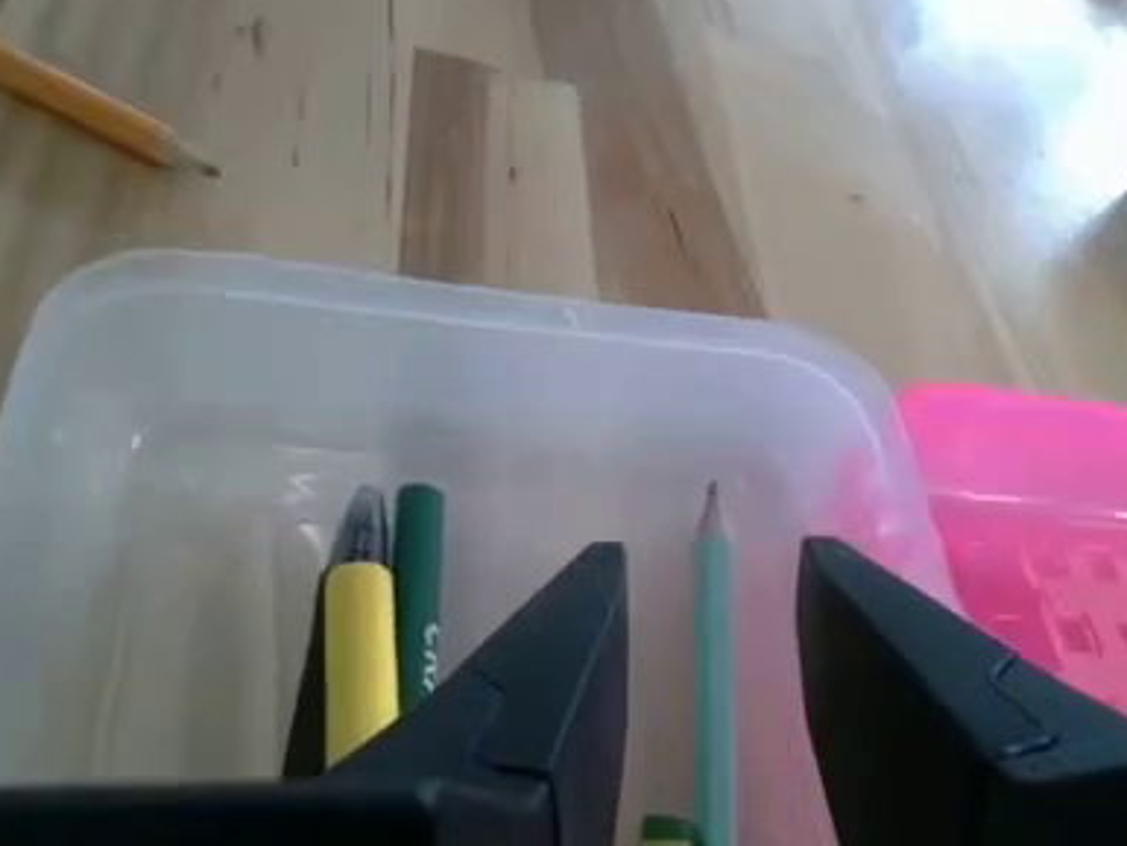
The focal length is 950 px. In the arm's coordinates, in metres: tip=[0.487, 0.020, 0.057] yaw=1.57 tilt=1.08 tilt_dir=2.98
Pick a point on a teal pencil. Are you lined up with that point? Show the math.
Teal pencil: pixel (712, 788)
Spot straight below the gripper: (581, 750)
Gap right in the picture ≈ 0.018 m
Gap up in the picture ≈ -0.008 m
Picture right, in the arm's axes = (cos(yaw), sin(yaw)) = (cos(1.57), sin(1.57)) = (0.001, 1.000)
Picture up, in the arm's axes = (-sin(yaw), cos(yaw)) = (-1.000, 0.001)
Move = gap right × picture right + gap up × picture up = 0.018 × (0.001, 1.000) + (-0.008) × (-1.000, 0.001) = (0.008, 0.018) m
Target = tip + move = (0.487, 0.020) + (0.008, 0.018) = (0.495, 0.038) m
Length of the move = √(0.008² + 0.018²) = 0.01970 m
Lined up (within 0.02 m)? 0.01970 < 0.02, so yes
